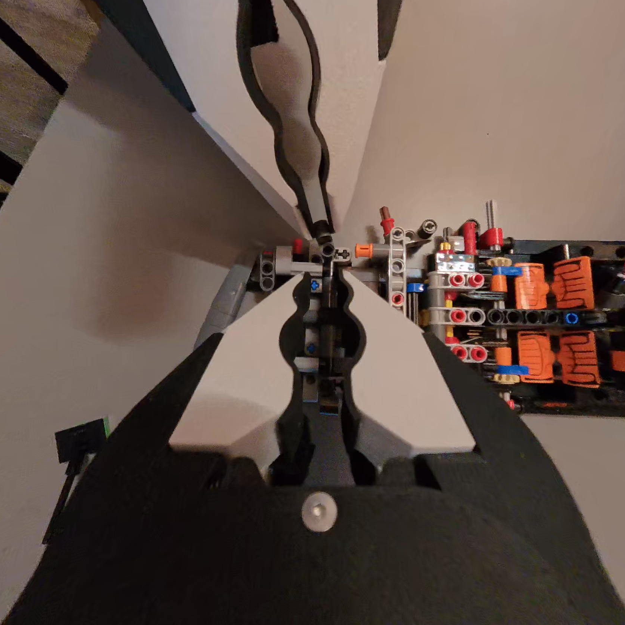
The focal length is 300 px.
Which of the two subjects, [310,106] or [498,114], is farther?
[498,114]

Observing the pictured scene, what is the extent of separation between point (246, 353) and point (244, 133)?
0.240 feet

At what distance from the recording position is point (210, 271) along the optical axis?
177mm

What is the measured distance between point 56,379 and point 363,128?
20.3 cm

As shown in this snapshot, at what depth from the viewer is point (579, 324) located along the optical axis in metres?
0.126

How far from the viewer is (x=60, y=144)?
7.58 inches

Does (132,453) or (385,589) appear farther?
(132,453)

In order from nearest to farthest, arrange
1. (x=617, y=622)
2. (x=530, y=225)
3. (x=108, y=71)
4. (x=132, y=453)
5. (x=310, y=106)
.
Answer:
1. (x=617, y=622)
2. (x=132, y=453)
3. (x=310, y=106)
4. (x=530, y=225)
5. (x=108, y=71)

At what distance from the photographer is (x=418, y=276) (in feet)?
0.491

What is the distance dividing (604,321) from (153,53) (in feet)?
0.622

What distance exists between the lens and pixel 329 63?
0.289ft

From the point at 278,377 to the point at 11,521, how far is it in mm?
195

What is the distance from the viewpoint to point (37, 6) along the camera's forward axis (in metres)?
1.135

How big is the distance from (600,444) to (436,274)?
123mm

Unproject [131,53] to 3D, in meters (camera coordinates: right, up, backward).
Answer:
(-0.118, 0.171, -0.197)

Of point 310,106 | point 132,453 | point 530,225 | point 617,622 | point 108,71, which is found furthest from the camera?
point 108,71

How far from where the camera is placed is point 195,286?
176 millimetres

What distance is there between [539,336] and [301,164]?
156mm

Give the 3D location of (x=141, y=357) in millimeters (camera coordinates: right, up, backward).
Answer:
(-95, -24, -173)

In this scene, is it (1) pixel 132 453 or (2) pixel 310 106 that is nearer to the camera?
(1) pixel 132 453

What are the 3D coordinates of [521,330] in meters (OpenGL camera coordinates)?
(0.097, -0.008, -0.137)

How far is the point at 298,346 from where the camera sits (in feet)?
0.356

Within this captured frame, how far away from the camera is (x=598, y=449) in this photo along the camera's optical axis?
150mm
